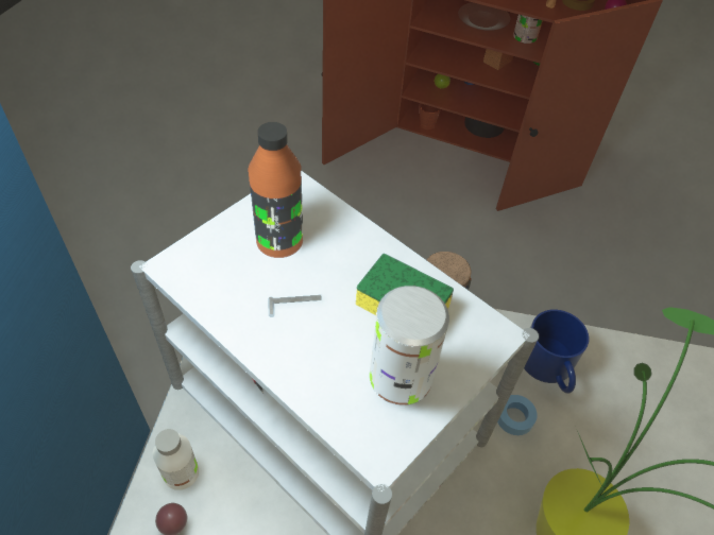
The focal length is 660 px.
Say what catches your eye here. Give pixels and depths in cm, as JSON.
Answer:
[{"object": "ball", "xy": [171, 519], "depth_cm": 83.1}, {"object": "can", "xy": [407, 344], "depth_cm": 58.1}, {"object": "bottle", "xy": [276, 193], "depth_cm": 70.2}]

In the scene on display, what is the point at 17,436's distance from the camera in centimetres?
117.4

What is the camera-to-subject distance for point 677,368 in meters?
0.654

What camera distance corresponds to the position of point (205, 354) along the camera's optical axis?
0.855 metres

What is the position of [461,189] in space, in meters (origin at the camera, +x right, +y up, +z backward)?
(0.396, 0.295, -2.502)

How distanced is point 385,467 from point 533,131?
1.705m

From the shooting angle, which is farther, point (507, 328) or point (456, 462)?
point (456, 462)

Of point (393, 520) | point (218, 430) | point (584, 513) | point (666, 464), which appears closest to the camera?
point (666, 464)

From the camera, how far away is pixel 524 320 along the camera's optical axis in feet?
3.590

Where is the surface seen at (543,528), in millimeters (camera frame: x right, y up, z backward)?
(233, -326, -827)

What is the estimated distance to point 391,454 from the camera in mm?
641

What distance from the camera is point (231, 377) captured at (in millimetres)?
836

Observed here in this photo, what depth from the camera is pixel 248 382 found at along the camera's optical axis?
83.2cm

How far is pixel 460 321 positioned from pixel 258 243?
0.253 m

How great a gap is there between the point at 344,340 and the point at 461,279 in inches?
12.39

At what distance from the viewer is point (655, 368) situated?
1.048m

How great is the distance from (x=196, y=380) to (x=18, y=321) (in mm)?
366

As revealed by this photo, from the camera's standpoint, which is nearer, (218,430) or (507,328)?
(507,328)
